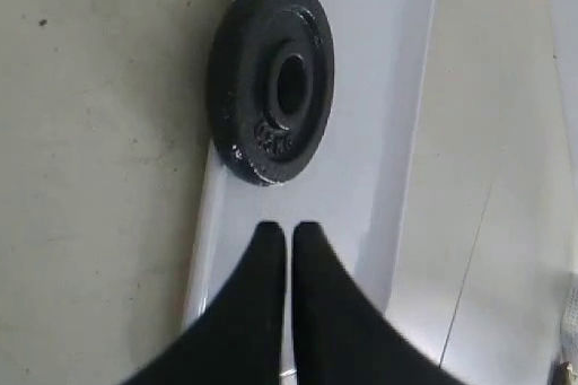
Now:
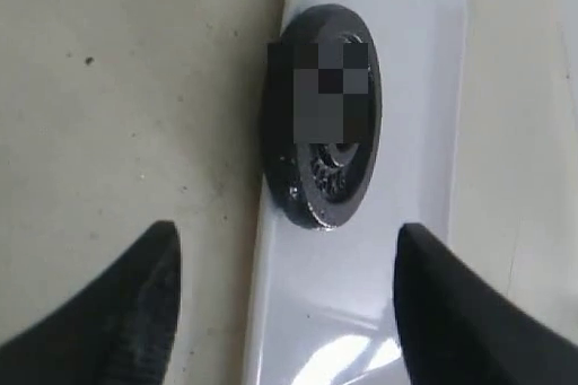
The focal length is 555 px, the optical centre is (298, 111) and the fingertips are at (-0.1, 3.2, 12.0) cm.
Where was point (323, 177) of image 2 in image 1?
[268, 138]
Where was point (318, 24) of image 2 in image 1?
out of view
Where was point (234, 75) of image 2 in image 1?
[185, 40]
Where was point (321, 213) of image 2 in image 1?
[262, 170]
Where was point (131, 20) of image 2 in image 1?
out of view
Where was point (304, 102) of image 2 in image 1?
[247, 67]
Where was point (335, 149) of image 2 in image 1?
[281, 113]
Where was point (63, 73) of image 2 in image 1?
[18, 33]
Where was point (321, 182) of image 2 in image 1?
[265, 142]
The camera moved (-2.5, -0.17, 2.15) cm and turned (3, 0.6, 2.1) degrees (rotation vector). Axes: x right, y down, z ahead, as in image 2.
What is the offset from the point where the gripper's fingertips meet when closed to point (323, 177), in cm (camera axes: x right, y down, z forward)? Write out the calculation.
Same point in image 1: (268, 138)
Lens distortion: small
Without the rotation = (268, 138) rotated by (-3, -0.6, -2.1) degrees = (264, 168)
Disparity in x = 264 - 323 = -59 px
Pixels from centre = 264 - 298 = -34 px
Depth = (focal length * move right - pixels from centre * move ahead) / disparity = (555 * (-2.5) - (-34) * 2.15) / (-59) = (-1387.5 - (-73.1)) / (-59) = -1314.4 / (-59) = 22.3 cm
Right of the camera = (x - centre x) * depth / focal length = (323 - 298) * 22.3 / 555 = 1.0 cm
Down from the camera = (y - centre y) * depth / focal length = (177 - 111) * 22.3 / 555 = 2.7 cm
From the fingertips = (right, down, depth) - fingertips = (1.0, 2.7, 22.3) - (-0.1, 3.2, 12.0) = (1.1, -0.5, 10.3) cm
Between the fingers? no
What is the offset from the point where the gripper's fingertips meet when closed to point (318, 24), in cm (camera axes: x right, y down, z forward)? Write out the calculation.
Same point in image 1: out of view, so can't triangulate
Depth by eye ≈ 21.0 cm
Right of the camera = (x - centre x) * depth / focal length = (318 - 298) * 21.0 / 555 = 0.8 cm
Down from the camera = (y - centre y) * depth / focal length = (24 - 111) * 21.0 / 555 = -3.3 cm
From the fingertips = (right, down, depth) - fingertips = (0.8, -3.3, 21.0) - (-0.1, 3.2, 12.0) = (0.9, -6.5, 9.0) cm
Between the fingers? no
